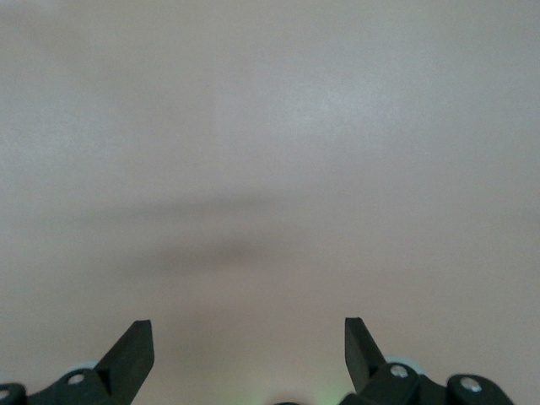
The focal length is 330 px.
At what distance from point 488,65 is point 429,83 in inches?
4.14

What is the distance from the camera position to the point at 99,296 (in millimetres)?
674

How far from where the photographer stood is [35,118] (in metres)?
0.618

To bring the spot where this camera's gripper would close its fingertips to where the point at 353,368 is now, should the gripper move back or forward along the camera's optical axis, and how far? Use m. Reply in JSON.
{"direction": "back", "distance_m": 0.033}

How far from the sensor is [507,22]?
0.565 metres

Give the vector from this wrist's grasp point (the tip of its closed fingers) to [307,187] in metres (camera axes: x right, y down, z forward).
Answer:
(0.079, -0.090, 0.460)

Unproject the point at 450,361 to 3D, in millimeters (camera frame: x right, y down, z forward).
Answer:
(373, 329, 674)

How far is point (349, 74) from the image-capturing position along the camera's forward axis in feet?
1.929

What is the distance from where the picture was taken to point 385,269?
646mm

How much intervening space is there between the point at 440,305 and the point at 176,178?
0.583m

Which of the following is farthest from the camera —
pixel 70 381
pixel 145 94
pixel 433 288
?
pixel 433 288

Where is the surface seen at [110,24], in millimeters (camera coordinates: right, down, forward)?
(-292, -325, 586)

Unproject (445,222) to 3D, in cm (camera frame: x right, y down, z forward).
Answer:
(33.4, 3.6, 62.6)

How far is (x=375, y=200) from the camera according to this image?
0.624 metres

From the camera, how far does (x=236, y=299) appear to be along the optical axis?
66.6 cm

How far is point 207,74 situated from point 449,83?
438 millimetres

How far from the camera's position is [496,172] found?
0.608m

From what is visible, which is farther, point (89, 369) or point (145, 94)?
point (145, 94)

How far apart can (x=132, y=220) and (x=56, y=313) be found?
271 millimetres

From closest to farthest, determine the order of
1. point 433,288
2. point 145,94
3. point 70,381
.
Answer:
point 70,381, point 145,94, point 433,288

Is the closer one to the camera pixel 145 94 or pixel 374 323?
pixel 145 94

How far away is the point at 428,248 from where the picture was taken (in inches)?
25.03

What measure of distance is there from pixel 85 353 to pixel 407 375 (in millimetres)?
790

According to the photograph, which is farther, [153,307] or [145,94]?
[153,307]

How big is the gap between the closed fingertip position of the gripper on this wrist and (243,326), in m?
0.550

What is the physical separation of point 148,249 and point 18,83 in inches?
15.48

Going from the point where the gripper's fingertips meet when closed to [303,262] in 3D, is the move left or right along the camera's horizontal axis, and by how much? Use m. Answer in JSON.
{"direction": "right", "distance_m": 0.073}
